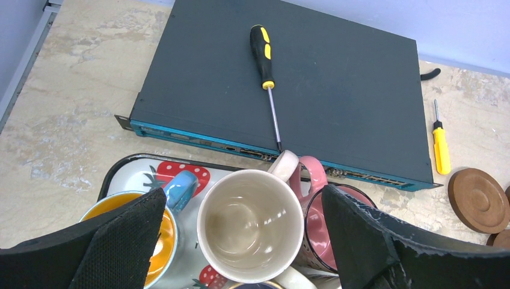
Does the blue-handled cup @ (179, 189) lie closer than 60 millimetres to the tips of the claw? Reply YES or NO. NO.
Is the pink cup @ (316, 257) leftward or rightward of the gripper? right
Find the depth of the pink cup @ (316, 257). [mm] The camera is 230 millimetres from the pink cup @ (316, 257).
